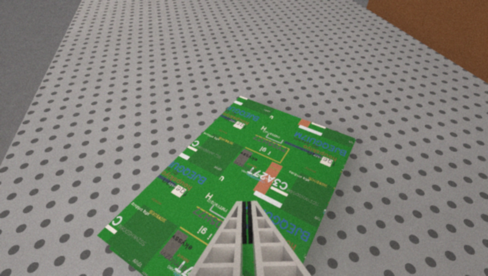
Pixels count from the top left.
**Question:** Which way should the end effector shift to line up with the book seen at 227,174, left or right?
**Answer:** The book seen at 227,174? left.

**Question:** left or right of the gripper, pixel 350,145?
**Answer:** Right.

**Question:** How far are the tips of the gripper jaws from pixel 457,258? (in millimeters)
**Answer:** It measures 157mm.

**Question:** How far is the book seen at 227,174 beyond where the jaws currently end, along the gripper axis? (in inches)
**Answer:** 2.6in.

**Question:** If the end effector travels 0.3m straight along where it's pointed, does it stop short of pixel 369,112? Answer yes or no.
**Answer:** no

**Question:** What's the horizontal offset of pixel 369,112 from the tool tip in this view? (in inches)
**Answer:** For pixel 369,112: 5.3in to the right.

